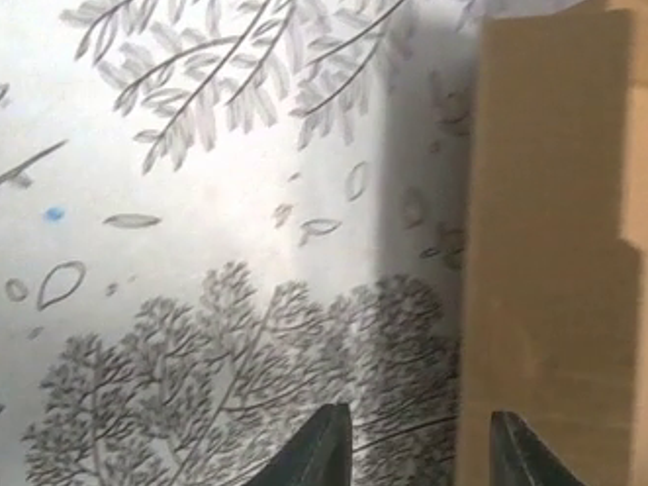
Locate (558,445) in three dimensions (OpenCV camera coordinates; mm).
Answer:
(43, 37, 147)

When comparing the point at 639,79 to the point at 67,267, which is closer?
the point at 67,267

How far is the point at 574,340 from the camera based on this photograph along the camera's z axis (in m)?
0.14

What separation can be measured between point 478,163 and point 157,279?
62 mm

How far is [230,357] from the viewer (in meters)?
0.15

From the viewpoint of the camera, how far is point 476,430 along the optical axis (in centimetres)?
15.8

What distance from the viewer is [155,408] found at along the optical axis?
145 millimetres

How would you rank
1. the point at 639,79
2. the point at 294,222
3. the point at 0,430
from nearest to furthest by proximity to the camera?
the point at 0,430 < the point at 294,222 < the point at 639,79

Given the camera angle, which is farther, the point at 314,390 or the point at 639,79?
the point at 639,79

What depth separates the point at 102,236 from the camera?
0.14m

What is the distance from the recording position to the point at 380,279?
0.17 m

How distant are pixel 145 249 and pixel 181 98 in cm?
2.5

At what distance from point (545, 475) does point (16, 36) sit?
3.81 inches

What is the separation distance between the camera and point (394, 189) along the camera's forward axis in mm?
173

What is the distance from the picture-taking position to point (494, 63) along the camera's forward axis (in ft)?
0.52

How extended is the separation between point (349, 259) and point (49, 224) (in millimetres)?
57

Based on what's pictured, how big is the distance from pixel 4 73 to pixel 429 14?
0.277ft

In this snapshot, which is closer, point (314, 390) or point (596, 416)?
point (596, 416)

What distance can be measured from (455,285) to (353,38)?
0.186 ft

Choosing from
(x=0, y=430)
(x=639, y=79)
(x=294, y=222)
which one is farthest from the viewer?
(x=639, y=79)

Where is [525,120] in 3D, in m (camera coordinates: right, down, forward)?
(0.037, -0.022, 0.153)

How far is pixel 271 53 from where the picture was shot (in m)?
0.15

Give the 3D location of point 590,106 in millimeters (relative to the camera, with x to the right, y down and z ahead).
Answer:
(47, -24, 146)
